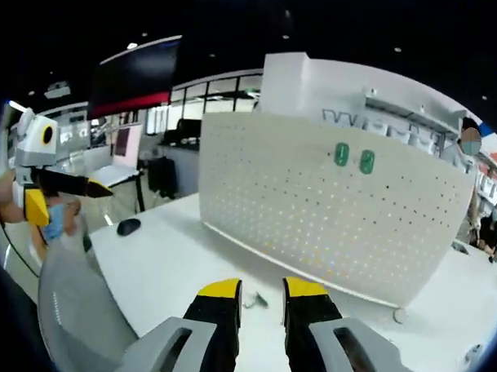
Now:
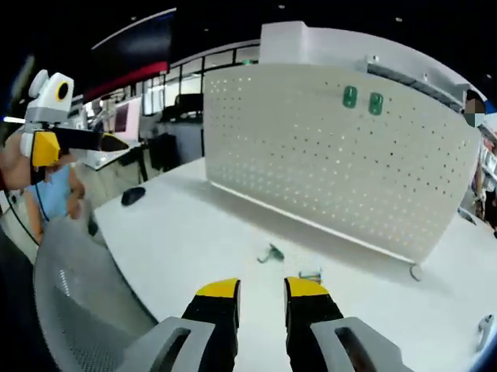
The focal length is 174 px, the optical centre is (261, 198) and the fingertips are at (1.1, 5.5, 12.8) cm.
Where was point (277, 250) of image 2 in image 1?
[262, 297]
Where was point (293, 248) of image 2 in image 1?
[276, 296]
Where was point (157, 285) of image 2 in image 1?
[150, 320]
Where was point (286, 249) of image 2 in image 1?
[270, 297]
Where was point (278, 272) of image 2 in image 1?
[263, 318]
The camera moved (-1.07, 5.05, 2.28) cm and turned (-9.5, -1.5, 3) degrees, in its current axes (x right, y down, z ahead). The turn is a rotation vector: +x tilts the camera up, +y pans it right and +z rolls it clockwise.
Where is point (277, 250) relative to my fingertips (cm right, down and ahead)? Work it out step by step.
Match in image 1: (262, 297)
Lens distortion: too large to triangulate
Estimated depth ≈ 33.4 cm
Right of the camera ≈ 3.2 cm
Down from the camera ≈ 10.3 cm
Offset = (right, down, depth) − fingertips = (3.2, 10.3, 33.4) − (1.1, 5.5, 12.8) = (2.1, 4.8, 20.6) cm
Between the fingers? no
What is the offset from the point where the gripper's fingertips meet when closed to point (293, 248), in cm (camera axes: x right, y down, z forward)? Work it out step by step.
Match in image 1: (276, 296)
Lens distortion: too large to triangulate
Estimated depth ≈ 35.8 cm
Right of the camera ≈ 6.8 cm
Down from the camera ≈ 10.8 cm
Offset = (right, down, depth) − fingertips = (6.8, 10.8, 35.8) − (1.1, 5.5, 12.8) = (5.7, 5.3, 23.0) cm
Between the fingers? no
